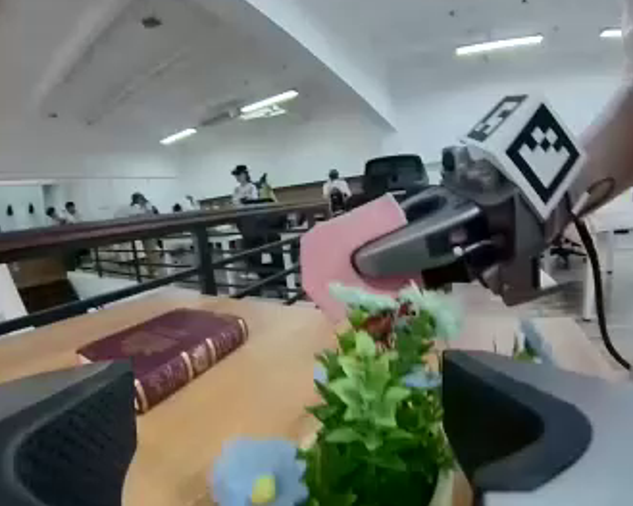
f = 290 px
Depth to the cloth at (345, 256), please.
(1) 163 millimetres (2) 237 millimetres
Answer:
2
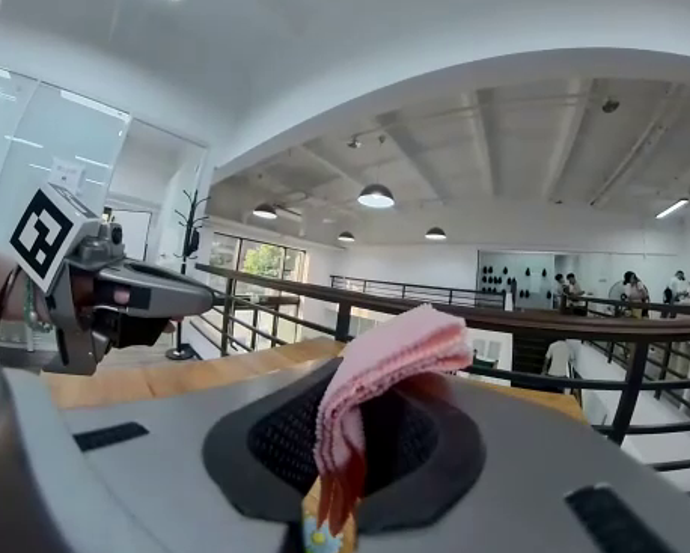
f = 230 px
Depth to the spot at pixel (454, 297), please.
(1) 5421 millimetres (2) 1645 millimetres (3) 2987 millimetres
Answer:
1
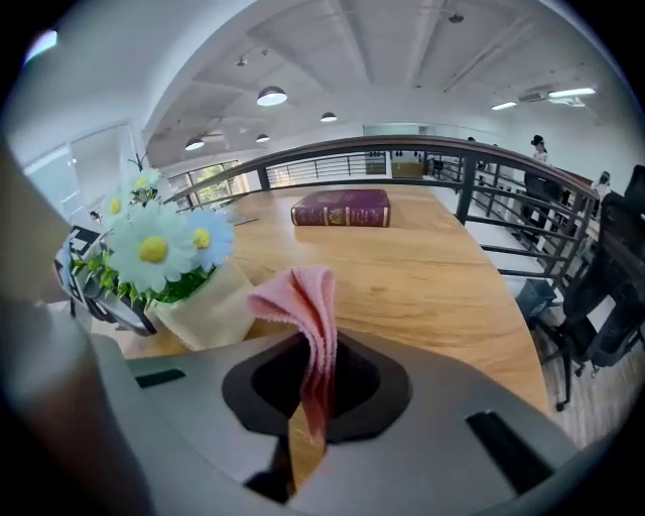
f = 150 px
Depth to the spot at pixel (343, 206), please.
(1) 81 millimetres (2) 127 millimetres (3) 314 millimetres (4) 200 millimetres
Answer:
3
